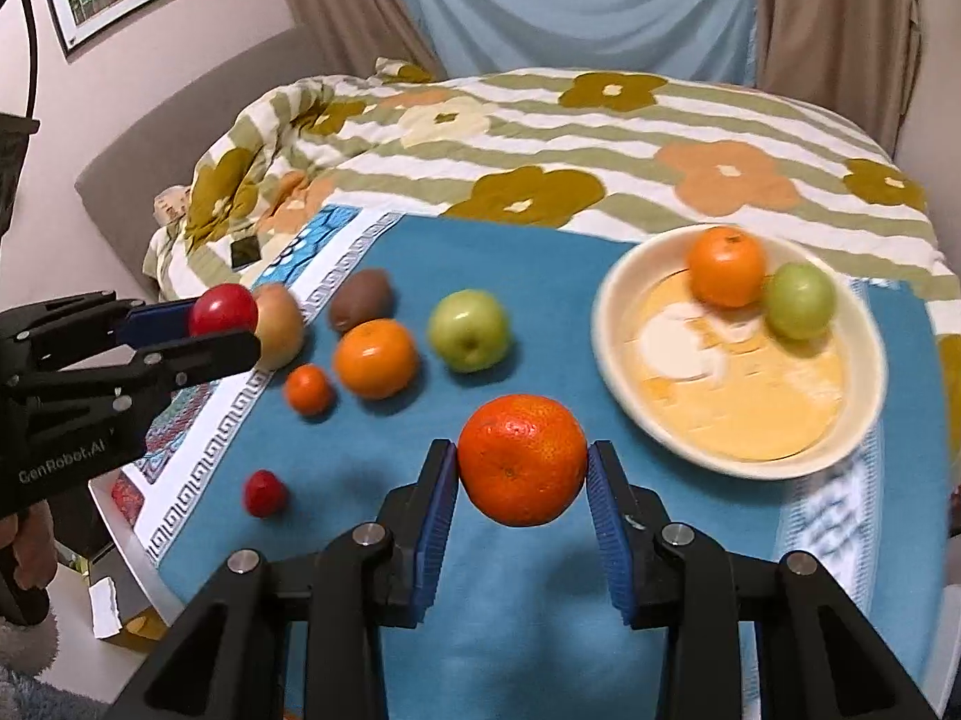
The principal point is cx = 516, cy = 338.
- How is the kiwi positioned relative to the camera? Give its x, y, z in inches, where the axes are x forward, y left, z up.
= (12.2, 4.7, 1.2)
- Estimate where the small mandarin is relative to the camera in 3D, returning x, y, z in inches with axes x forward, y left, z up.
= (10.8, 5.8, -1.2)
